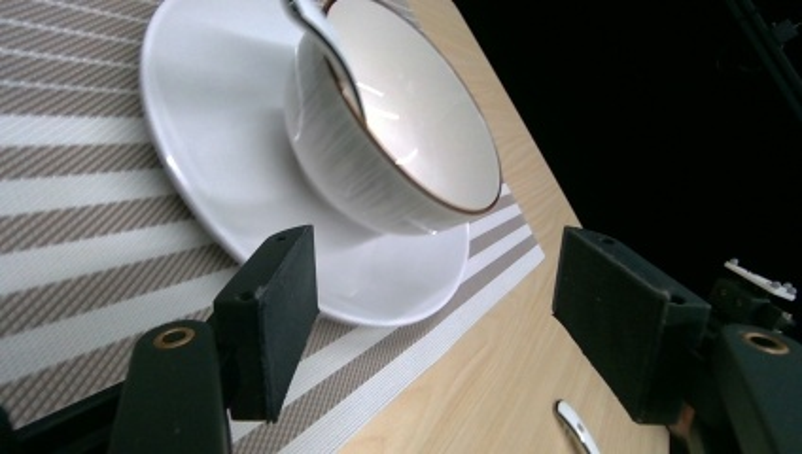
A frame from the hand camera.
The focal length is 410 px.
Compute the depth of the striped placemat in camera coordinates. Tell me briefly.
Around 13.0 cm.
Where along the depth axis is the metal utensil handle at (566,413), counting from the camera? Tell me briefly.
28.8 cm, roughly.
